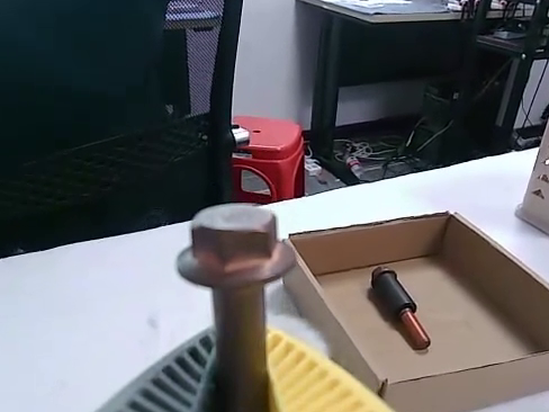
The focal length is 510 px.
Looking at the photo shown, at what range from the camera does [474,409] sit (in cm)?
29.7

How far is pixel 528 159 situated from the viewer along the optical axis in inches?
25.40

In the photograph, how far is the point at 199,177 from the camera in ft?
2.843

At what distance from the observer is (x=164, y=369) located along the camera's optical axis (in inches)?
4.10

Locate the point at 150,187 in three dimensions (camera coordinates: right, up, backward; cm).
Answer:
(-20.1, 3.0, -82.2)

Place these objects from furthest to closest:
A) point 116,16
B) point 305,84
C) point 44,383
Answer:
point 305,84, point 116,16, point 44,383

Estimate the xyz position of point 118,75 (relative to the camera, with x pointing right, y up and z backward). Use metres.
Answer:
(-0.219, 0.182, -0.724)

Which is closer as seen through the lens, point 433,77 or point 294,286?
point 294,286

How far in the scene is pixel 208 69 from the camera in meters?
0.805

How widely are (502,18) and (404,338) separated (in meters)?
1.959

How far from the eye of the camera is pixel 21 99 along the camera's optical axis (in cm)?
68.5

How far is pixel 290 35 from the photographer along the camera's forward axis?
2.291m

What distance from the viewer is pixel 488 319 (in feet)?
1.216

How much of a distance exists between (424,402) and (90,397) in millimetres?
198

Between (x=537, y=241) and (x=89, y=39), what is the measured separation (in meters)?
0.591

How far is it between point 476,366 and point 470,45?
2016 millimetres

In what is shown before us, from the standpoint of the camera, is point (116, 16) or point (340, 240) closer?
point (340, 240)
